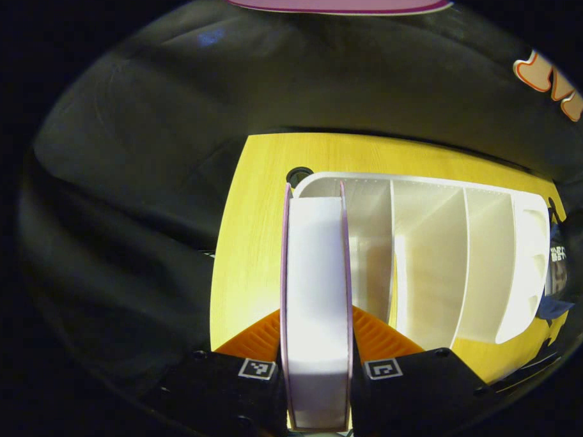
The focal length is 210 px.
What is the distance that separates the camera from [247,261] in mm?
305

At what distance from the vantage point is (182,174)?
1.263 feet

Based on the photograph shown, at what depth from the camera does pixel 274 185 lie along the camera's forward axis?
1.139 ft

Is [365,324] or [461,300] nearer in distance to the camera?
[365,324]

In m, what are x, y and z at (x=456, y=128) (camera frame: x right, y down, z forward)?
(0.298, -0.199, 0.251)

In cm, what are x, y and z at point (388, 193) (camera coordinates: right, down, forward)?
(8.1, -2.4, 15.5)

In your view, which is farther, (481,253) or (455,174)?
(455,174)

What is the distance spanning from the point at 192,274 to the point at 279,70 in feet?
1.90

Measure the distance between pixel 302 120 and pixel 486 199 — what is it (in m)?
0.33

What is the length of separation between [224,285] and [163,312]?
299 millimetres

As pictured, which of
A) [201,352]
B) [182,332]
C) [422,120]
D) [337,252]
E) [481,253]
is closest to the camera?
[201,352]

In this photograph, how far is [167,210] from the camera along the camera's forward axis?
1.383 ft

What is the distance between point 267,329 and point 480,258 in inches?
11.29

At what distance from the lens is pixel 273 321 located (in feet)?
0.38

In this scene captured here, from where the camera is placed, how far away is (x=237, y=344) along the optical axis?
0.09 m

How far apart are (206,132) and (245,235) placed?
0.774ft

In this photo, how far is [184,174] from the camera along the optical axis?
1.274ft

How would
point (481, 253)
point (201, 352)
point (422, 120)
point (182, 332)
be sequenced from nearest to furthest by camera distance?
1. point (201, 352)
2. point (481, 253)
3. point (422, 120)
4. point (182, 332)

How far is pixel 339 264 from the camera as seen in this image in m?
0.11

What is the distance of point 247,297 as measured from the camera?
11.22 inches

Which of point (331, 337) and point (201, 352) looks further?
point (331, 337)

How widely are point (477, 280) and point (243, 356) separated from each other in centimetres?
30.9

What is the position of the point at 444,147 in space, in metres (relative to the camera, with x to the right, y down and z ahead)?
(0.347, -0.193, 0.350)
